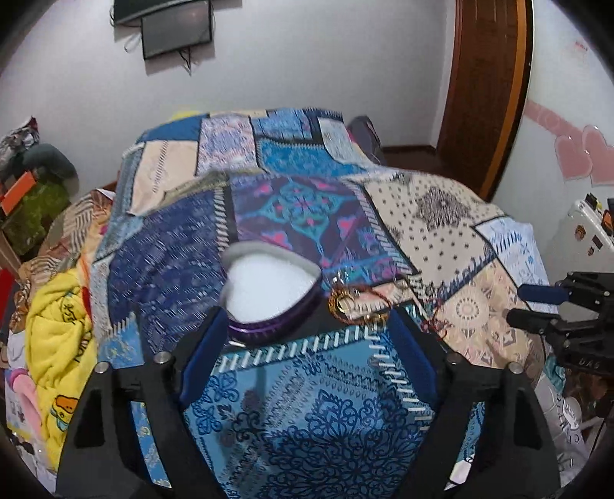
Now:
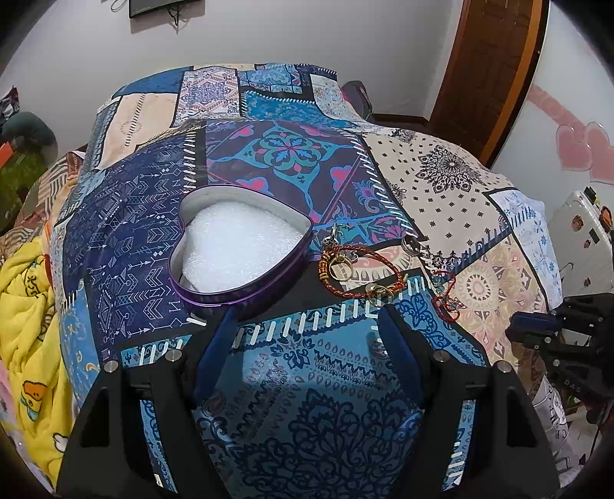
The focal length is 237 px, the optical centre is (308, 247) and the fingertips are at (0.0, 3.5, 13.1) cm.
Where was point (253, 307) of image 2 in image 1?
[280, 332]
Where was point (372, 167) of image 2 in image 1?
[373, 214]
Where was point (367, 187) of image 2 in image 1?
[369, 233]
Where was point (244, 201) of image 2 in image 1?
[269, 252]
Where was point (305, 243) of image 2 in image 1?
[318, 284]
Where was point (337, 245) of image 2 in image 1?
[343, 285]
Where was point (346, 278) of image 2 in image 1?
[350, 310]
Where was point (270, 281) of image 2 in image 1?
[292, 313]
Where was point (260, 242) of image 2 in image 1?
[284, 285]
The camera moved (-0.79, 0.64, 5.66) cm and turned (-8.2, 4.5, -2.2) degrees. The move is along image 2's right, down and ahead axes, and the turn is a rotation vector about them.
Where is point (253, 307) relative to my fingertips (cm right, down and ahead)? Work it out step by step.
In image 1: (280, 332)
Lens distortion: too large to triangulate
Estimated depth ≈ 14.1 cm
Right of the camera ≈ -3.4 cm
Down from the camera ≈ 3.7 cm
Offset = (right, down, depth) - fingertips = (-3.4, 3.7, 14.1) - (0.0, 3.5, 13.1) = (-3.4, 0.2, 1.0) cm
Between the fingers? maybe
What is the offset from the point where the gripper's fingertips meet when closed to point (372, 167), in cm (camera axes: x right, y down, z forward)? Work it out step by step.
In image 1: (373, 214)
Lens distortion: too large to triangulate
Estimated depth ≈ 27.0 cm
Right of the camera ≈ 7.8 cm
Down from the camera ≈ -9.8 cm
Offset = (right, down, depth) - fingertips = (7.8, -9.8, 27.0) - (0.0, 3.5, 13.1) = (7.8, -13.3, 13.9) cm
Between the fingers? no
